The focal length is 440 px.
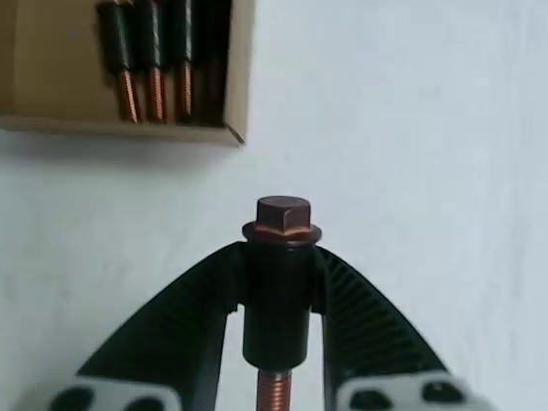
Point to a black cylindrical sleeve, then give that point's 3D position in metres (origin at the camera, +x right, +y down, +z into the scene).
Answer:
(278, 304), at (0.001, 0.027, 0.123)

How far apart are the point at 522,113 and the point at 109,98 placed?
240 millimetres

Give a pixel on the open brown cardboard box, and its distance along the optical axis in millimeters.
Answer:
(100, 125), 221 millimeters

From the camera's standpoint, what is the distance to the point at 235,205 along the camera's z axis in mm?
261

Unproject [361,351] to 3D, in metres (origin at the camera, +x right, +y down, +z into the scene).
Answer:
(0.018, 0.029, 0.090)

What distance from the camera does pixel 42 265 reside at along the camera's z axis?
0.272 meters

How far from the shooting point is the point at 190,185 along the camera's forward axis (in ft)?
0.862

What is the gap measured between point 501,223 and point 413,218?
0.049 metres

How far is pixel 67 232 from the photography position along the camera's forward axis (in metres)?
0.270

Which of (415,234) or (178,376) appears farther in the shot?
(415,234)

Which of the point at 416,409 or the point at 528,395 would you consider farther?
the point at 528,395

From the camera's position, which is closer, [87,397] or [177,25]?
[87,397]

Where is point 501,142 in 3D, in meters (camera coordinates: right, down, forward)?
(0.129, -0.036, 0.248)

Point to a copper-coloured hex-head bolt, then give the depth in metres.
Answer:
[284,216], 0.121 metres

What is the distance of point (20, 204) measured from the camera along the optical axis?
0.272 meters

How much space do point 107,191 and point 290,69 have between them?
13.1 centimetres

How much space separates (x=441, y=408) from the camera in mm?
75

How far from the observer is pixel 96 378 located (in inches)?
3.20

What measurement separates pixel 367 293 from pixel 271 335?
0.104ft

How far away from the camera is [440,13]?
0.818 ft
